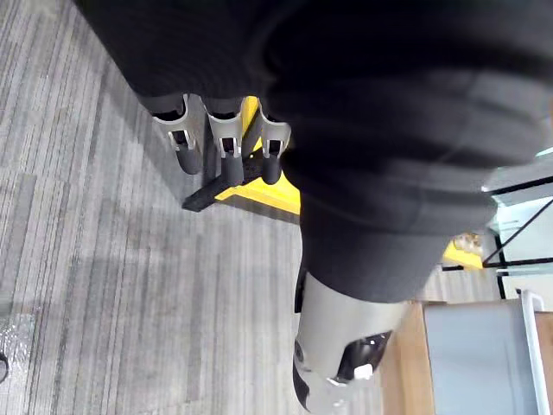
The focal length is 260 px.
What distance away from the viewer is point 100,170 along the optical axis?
1.864 ft

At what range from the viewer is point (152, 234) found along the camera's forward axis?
605 millimetres

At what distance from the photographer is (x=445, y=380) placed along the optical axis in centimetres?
103.9

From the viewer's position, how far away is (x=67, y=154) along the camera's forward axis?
539 mm

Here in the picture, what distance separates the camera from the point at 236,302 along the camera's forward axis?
2.325ft

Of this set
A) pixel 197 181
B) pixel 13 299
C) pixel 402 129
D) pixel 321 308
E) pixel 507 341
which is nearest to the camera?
pixel 402 129

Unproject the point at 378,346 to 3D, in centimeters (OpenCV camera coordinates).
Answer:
(2.9, 4.0, 8.1)

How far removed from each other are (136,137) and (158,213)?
0.611 ft

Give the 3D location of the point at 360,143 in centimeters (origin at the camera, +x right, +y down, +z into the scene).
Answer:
(1.6, -1.5, 5.5)

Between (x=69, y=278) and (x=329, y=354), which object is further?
(x=69, y=278)

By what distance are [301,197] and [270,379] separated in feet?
2.613

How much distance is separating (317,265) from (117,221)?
2.007 ft

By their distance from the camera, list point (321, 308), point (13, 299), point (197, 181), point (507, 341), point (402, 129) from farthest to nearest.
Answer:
point (507, 341) > point (197, 181) > point (13, 299) > point (321, 308) > point (402, 129)

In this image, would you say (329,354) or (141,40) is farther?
(329,354)

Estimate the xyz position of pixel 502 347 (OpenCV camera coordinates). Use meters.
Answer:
(0.760, 0.456, 0.910)

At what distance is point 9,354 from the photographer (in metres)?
0.433

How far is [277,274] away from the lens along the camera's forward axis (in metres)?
0.816

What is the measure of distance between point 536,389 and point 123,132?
1387 millimetres

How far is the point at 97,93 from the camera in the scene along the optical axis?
58.6cm

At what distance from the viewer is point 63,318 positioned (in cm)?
48.5

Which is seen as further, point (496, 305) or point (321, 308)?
point (496, 305)

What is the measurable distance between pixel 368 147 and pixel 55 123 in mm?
702

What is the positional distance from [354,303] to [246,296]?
697mm
